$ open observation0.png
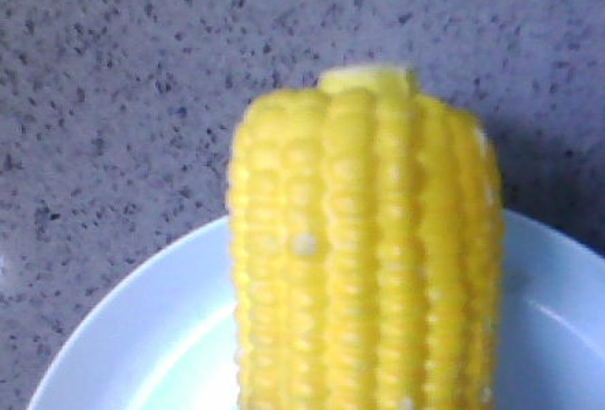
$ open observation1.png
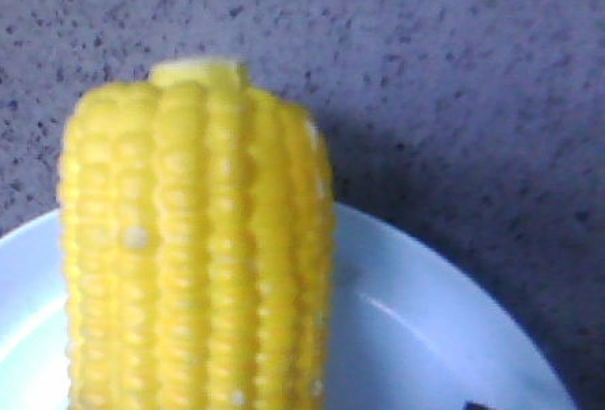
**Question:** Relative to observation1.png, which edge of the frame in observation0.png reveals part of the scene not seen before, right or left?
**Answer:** left

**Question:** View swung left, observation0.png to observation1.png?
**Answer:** no

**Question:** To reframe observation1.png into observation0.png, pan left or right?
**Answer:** left

